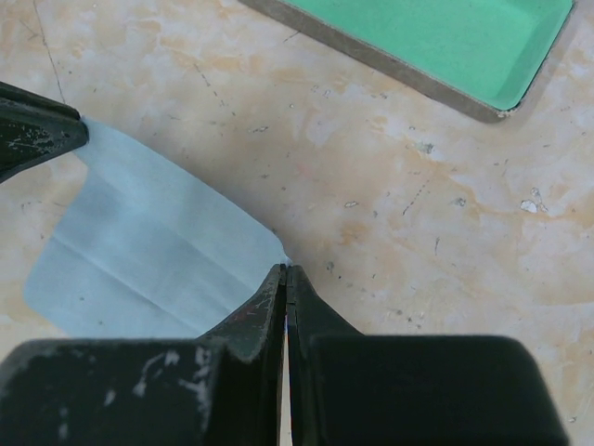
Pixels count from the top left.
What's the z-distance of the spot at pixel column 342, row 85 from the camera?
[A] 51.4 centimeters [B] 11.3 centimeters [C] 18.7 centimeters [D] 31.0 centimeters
[C] 18.7 centimeters
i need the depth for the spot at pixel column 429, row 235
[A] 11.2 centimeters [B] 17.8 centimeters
[B] 17.8 centimeters
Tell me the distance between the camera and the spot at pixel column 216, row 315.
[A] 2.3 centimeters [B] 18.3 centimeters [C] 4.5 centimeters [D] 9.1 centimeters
[B] 18.3 centimeters
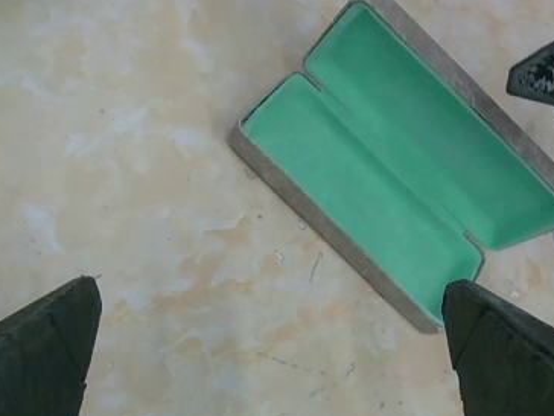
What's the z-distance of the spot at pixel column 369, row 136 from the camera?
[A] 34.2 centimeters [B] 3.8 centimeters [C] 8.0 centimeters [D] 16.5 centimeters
[A] 34.2 centimeters
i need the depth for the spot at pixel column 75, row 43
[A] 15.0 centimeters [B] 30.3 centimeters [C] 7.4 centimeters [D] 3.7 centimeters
[B] 30.3 centimeters
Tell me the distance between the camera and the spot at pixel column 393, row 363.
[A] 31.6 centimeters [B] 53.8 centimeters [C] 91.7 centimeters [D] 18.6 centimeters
[A] 31.6 centimeters
